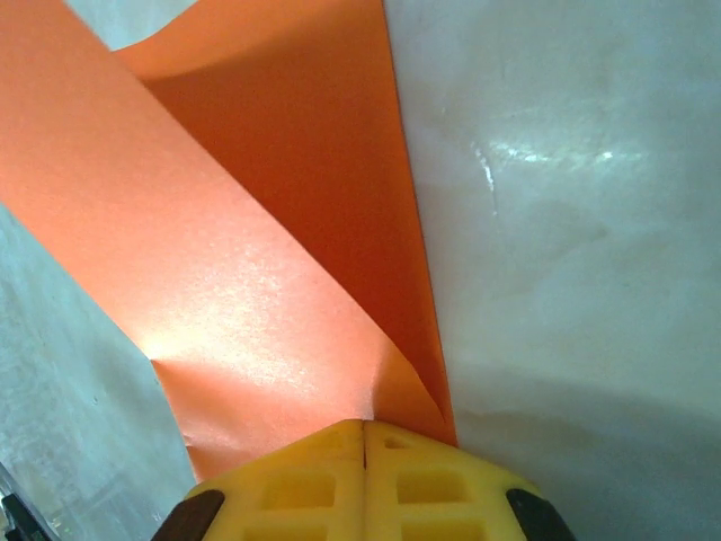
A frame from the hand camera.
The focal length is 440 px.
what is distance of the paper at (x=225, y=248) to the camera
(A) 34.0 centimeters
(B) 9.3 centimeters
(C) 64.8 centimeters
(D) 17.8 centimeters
(B)

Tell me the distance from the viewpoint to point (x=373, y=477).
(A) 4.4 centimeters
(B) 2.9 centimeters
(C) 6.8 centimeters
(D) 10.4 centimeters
(C)

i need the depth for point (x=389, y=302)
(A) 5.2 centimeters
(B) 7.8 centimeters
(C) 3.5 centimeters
(B)

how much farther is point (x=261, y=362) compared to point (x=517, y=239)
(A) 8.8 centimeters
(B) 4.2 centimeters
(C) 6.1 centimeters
(B)

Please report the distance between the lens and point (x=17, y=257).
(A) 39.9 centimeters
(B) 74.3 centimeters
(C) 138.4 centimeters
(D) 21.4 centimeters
(D)

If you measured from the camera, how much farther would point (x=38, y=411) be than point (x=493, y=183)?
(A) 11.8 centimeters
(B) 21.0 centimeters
(B)

